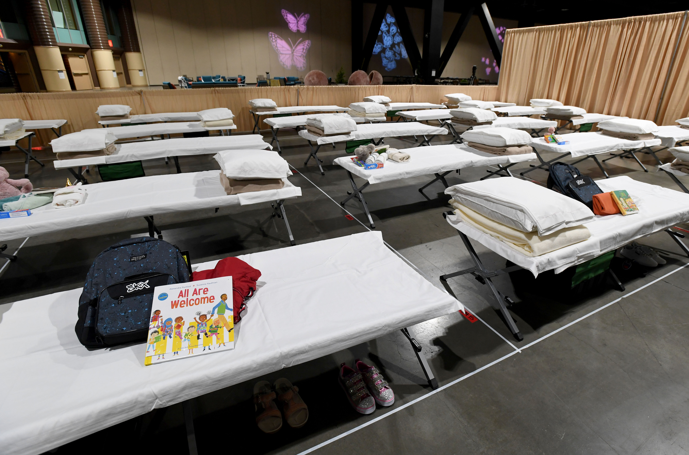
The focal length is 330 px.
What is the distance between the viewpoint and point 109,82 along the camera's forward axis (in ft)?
33.6

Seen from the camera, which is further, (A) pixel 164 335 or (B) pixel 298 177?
(B) pixel 298 177

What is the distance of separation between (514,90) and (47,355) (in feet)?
32.1

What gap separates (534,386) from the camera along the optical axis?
158 cm

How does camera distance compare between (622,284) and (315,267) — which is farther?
(622,284)

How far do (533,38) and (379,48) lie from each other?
8383 millimetres

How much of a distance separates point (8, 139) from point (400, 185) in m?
5.03

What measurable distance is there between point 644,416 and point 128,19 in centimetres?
1455

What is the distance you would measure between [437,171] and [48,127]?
5736 mm

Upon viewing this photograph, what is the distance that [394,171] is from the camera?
9.86 feet

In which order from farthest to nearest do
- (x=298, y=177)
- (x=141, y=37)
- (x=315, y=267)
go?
1. (x=141, y=37)
2. (x=298, y=177)
3. (x=315, y=267)

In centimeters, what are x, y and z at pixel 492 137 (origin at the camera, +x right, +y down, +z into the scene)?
(162, -98, 361)

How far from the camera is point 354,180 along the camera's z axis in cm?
447

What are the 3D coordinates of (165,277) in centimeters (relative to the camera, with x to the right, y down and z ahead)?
(-71, 20, 130)

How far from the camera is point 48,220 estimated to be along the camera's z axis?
6.69 feet

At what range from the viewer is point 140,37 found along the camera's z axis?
35.9ft

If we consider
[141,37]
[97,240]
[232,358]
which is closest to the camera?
[232,358]

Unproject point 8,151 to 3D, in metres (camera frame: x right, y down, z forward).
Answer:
(-5.84, -1.32, 5.74)

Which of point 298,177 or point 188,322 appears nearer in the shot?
point 188,322

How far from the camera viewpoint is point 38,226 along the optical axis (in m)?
2.01

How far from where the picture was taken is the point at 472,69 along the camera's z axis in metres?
14.5

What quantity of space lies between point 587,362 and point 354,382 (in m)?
1.23

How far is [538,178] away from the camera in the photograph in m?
4.60
